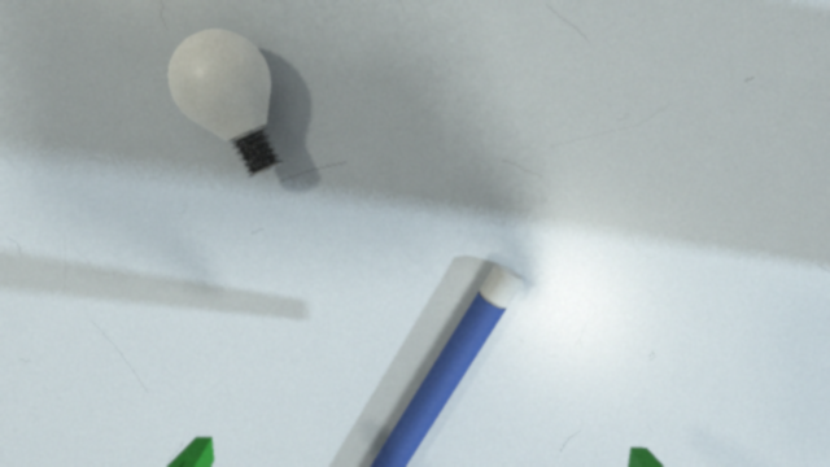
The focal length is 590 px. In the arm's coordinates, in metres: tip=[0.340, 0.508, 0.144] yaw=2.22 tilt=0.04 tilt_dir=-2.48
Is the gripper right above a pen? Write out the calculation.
Pen: at (450, 367)
Spot straight below the gripper: (422, 347)
Gap right in the image ≈ 0.010 m
Gap up in the image ≈ -0.002 m
Image right, in the arm's axes = (cos(yaw), sin(yaw)) = (cos(2.22), sin(2.22)) = (-0.605, 0.797)
Image up, in the arm's axes = (-sin(yaw), cos(yaw)) = (-0.797, -0.605)
Move = gap right × image right + gap up × image up = 0.010 × (-0.605, 0.797) + (-0.002) × (-0.797, -0.605) = (-0.004, 0.009) m
New position = tip + move = (0.340, 0.508) + (-0.004, 0.009) = (0.336, 0.517) m
Length of the move = √((-0.004)² + 0.009²) = 0.010 m
Lined up (within 0.02 m)? 0.010 < 0.02, so yes
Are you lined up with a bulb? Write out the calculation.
Bulb: at (226, 92)
Spot straight below the gripper: (422, 347)
Gap right in the image ≈ -0.052 m
Gap up in the image ≈ 0.082 m
Image right, in the arm's axes = (cos(yaw), sin(yaw)) = (cos(2.22), sin(2.22)) = (-0.605, 0.797)
Image up, in the arm's axes = (-sin(yaw), cos(yaw)) = (-0.797, -0.605)
Move = gap right × image right + gap up × image up = -0.052 × (-0.605, 0.797) + 0.082 × (-0.797, -0.605) = (-0.034, -0.091) m
New position = tip + move = (0.340, 0.508) + (-0.034, -0.091) = (0.306, 0.417) m
Length of the move = √((-0.034)² + (-0.091)²) = 0.097 m
Lined up (within 0.02 m)? 0.097 ≥ 0.02, so no
